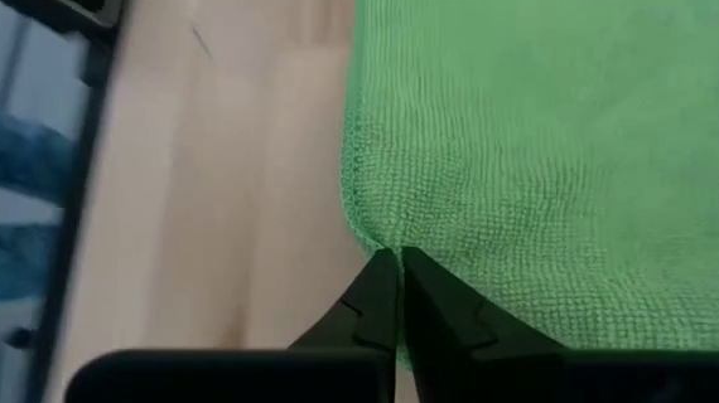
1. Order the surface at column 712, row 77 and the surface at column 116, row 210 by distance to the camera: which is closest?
The surface at column 712, row 77
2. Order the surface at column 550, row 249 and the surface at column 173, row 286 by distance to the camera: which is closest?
The surface at column 550, row 249
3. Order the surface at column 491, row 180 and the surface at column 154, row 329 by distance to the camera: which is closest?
The surface at column 491, row 180
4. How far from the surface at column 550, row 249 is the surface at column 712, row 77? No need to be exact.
7 centimetres
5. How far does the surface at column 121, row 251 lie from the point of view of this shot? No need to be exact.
17 centimetres
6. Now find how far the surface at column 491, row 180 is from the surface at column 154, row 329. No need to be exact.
14 centimetres
